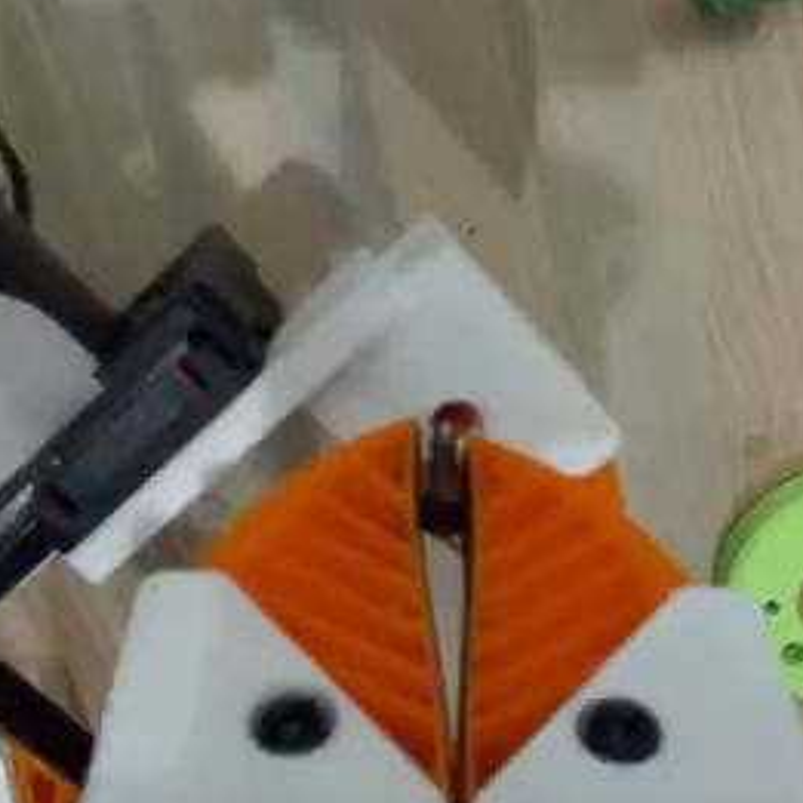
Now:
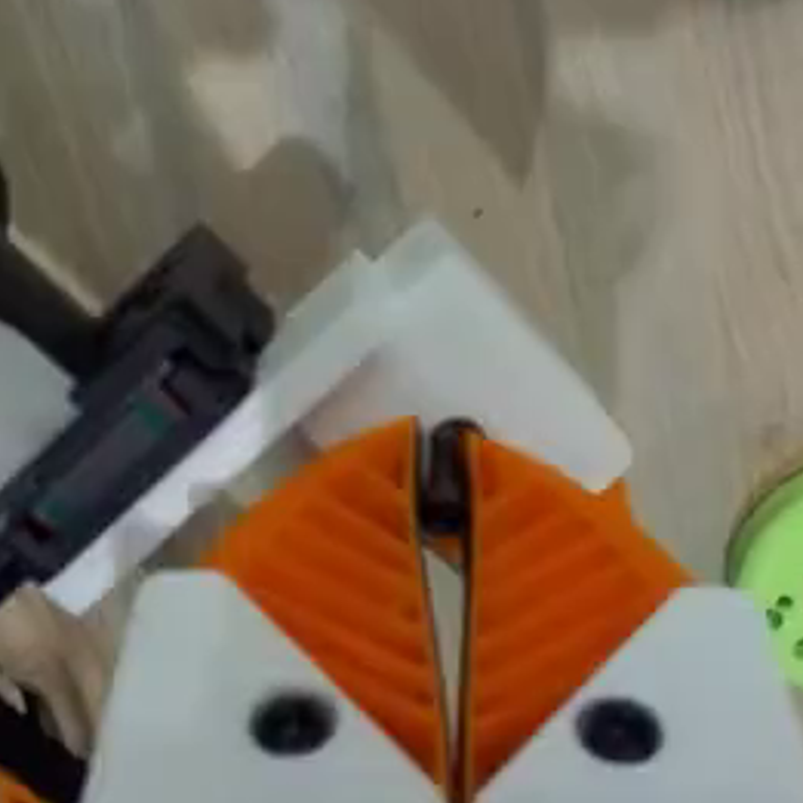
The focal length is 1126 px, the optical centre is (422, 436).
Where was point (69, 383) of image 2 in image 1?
[92, 361]
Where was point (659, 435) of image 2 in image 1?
[650, 444]
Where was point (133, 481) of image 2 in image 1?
[154, 455]
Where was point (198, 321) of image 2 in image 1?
[213, 303]
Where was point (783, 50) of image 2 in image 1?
[760, 76]
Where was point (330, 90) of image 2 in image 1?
[331, 114]
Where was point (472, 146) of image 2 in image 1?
[466, 167]
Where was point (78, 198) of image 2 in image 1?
[89, 217]
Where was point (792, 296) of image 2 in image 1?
[773, 311]
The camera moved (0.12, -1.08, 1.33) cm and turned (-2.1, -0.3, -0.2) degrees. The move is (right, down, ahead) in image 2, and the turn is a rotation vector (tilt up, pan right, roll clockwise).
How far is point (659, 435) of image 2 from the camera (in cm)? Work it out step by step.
In image 1: (650, 444)
Lens distortion: small
Without the rotation = (650, 444) rotated by (2.1, 0.3, 0.2) degrees = (656, 404)
Parallax in y = 404 - 435 = -31 px
Pixels from centre = 404 - 436 = -32 px
Depth = (focal length · move down - pixels from centre · move ahead) / parallax = (1126 · (-1.08) - (-32) · 1.33) / (-31) = (-1216.08 - (-42.56)) / (-31) = -1173.52 / (-31) = 37.9 cm
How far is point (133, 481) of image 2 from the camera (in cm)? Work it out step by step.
In image 1: (154, 455)
Lens distortion: small
Without the rotation = (154, 455) rotated by (2.1, 0.3, 0.2) degrees = (160, 413)
Parallax in y = 413 - 481 = -68 px
Pixels from centre = 413 - 436 = -23 px
Depth = (focal length · move down - pixels from centre · move ahead) / parallax = (1126 · (-1.08) - (-23) · 1.33) / (-68) = (-1216.08 - (-30.59)) / (-68) = -1185.49 / (-68) = 17.4 cm
